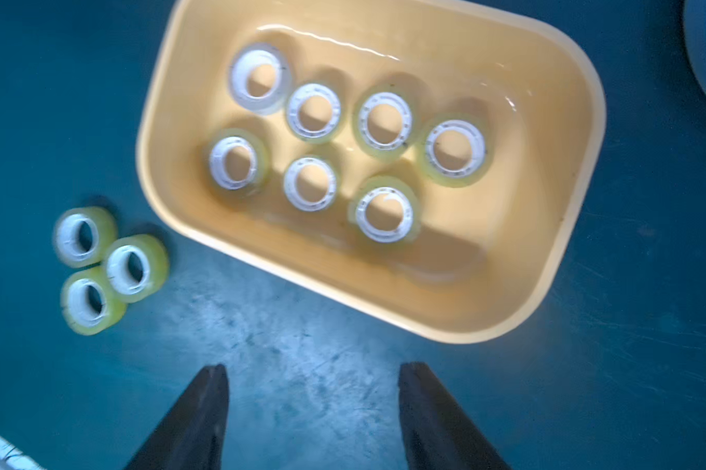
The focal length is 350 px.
**Question:** Is the tape roll at (78, 254) positioned less than 0.4 m from the arm's fingertips? Reply YES or NO.
**Answer:** YES

